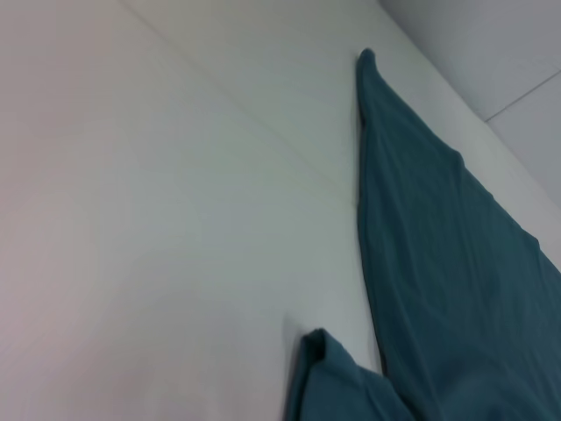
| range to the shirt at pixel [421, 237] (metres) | 0.444 |
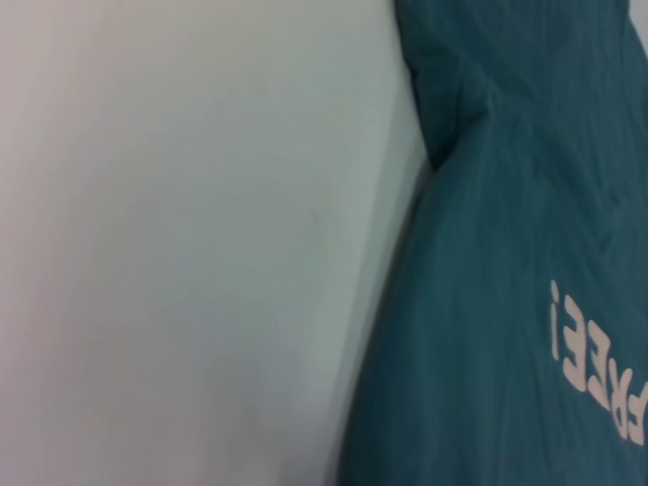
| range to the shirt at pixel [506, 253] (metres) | 0.311 |
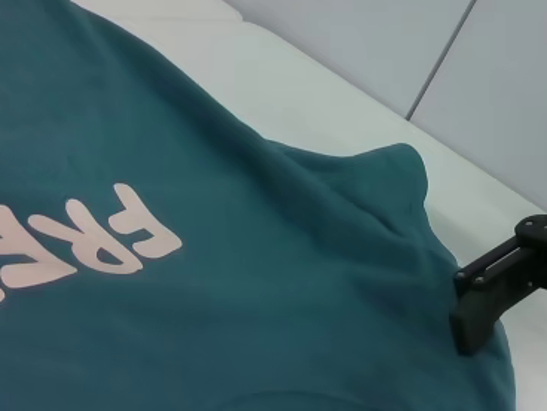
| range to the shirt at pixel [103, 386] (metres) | 0.341 |
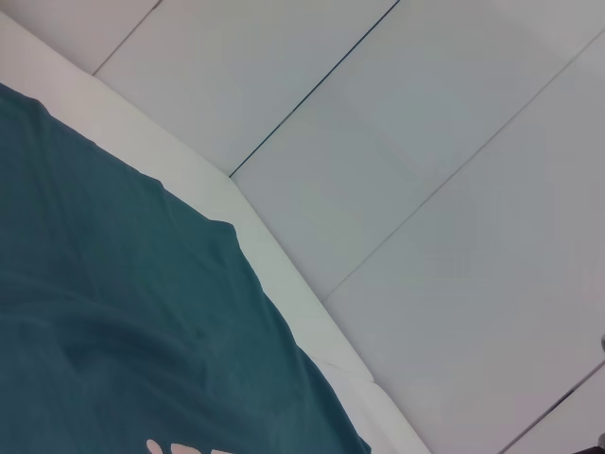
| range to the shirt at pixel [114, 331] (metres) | 0.400 |
